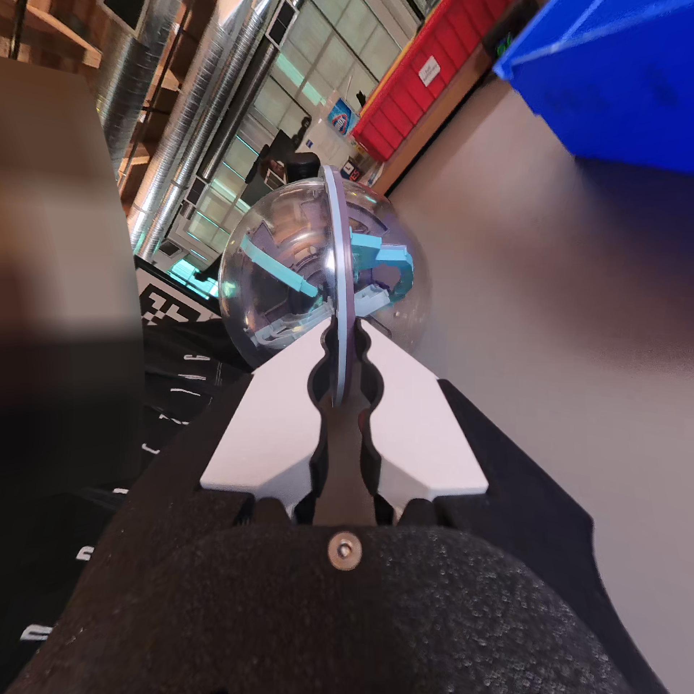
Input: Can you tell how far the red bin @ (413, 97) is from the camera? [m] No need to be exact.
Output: ~0.66 meters
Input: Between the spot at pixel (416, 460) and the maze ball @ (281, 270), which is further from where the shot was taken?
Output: the maze ball @ (281, 270)
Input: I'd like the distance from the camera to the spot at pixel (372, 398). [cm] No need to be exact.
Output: ~11 centimeters
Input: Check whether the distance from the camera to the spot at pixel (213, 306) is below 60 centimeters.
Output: no
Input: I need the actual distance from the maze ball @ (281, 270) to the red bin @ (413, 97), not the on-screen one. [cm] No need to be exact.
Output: ~75 centimeters
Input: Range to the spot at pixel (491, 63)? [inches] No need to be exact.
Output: ~23 inches
